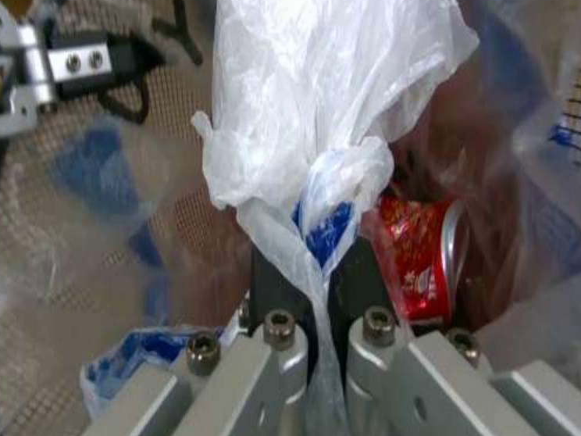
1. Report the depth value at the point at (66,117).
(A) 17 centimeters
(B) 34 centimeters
A
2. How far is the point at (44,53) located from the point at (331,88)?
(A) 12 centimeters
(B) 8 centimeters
A
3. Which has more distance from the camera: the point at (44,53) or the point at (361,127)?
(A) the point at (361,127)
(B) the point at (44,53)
B
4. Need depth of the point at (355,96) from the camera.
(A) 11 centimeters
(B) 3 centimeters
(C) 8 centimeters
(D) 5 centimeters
A
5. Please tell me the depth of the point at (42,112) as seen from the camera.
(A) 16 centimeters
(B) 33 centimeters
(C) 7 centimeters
A
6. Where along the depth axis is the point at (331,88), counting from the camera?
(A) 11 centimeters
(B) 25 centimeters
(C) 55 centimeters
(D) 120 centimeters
A
